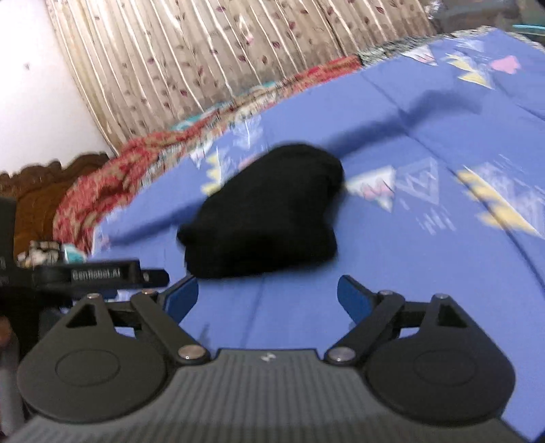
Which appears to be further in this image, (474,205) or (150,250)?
(150,250)

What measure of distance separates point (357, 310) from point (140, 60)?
150.2cm

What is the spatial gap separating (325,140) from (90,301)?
412mm

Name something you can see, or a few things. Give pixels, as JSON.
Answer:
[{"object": "wooden headboard", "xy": [37, 191]}]

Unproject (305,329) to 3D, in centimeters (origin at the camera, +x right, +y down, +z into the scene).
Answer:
(2.8, 8.6, 17.8)

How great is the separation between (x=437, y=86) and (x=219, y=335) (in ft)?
1.697

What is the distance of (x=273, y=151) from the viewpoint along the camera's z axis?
0.339 m

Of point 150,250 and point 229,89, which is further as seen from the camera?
point 229,89

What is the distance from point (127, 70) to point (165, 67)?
25.3 centimetres

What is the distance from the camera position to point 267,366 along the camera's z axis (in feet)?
0.169

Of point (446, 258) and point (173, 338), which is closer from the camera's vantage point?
point (173, 338)

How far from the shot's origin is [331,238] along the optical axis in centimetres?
23.4

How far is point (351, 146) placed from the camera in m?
0.392

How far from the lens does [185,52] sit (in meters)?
1.039

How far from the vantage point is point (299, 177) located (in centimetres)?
28.4

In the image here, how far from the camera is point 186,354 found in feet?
0.178

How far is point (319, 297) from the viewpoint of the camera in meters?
0.199

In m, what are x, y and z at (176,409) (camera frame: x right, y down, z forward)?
(-0.017, 0.037, 0.036)
